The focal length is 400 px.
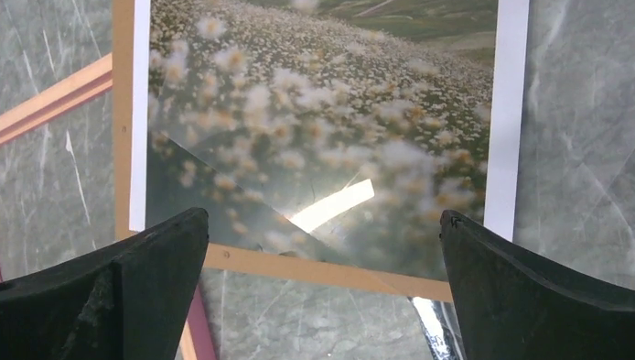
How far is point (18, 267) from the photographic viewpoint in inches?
19.09

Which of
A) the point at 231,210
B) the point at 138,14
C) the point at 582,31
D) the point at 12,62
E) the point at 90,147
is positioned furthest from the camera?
the point at 12,62

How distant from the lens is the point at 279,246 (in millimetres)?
289

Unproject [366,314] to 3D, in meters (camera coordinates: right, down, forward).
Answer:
(0.035, 0.095, 0.283)

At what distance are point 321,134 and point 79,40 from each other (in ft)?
0.968

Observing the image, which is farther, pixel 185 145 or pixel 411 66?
pixel 185 145

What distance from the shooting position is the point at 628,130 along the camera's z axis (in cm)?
20.1

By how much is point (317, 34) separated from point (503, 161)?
14.5 centimetres

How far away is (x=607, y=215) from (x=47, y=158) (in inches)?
20.10

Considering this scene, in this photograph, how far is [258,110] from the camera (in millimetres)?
289

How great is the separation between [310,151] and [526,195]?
139mm

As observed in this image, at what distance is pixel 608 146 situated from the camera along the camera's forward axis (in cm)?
20.6

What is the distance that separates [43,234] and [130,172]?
0.195m

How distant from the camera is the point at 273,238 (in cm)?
29.1

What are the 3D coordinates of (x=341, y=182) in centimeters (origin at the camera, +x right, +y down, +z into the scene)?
(1.7, 0.2, 26.6)

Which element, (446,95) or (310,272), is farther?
(310,272)

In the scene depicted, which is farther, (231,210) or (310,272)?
(231,210)

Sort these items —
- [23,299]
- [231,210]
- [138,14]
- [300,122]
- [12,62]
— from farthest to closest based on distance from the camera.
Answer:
1. [12,62]
2. [138,14]
3. [231,210]
4. [300,122]
5. [23,299]

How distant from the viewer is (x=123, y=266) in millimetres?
94

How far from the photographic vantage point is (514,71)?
217 mm

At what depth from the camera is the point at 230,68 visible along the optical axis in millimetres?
296

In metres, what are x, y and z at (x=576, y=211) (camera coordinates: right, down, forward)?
(0.147, 0.018, 0.216)
